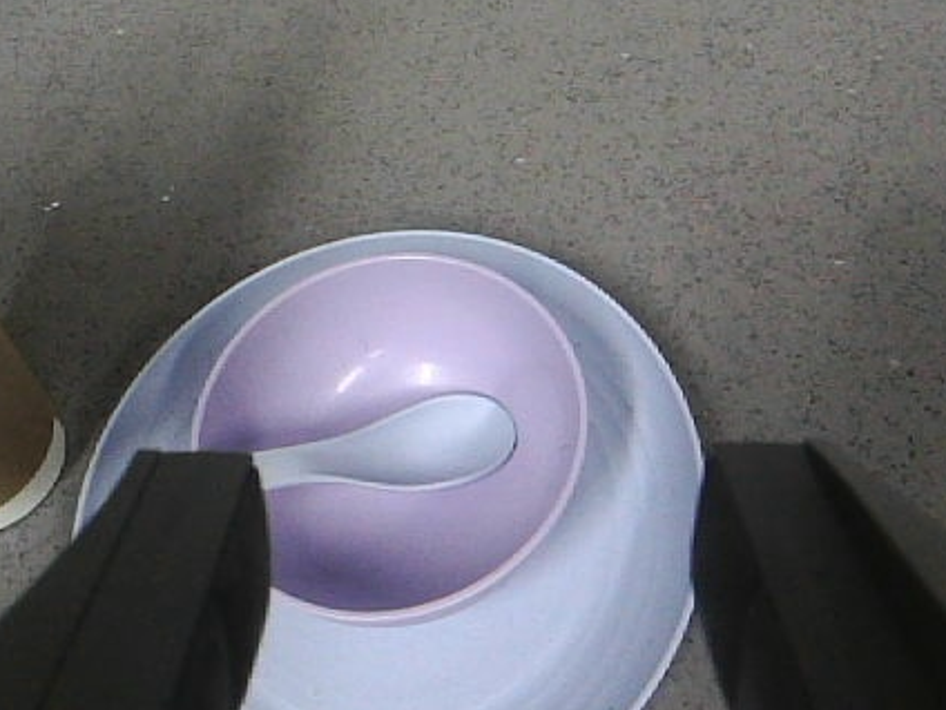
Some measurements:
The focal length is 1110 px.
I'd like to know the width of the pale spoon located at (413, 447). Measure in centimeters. Looks like 2.6 centimeters.
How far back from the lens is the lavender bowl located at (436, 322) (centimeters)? Close to 41.9 centimeters.
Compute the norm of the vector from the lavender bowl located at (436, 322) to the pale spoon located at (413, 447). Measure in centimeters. approx 4.7 centimeters
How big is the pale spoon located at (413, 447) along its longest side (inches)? 3.4 inches, roughly.
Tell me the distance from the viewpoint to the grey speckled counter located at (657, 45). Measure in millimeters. Close to 540 millimeters.
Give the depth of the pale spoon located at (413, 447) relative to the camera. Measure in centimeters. Estimated at 41.5 centimeters.
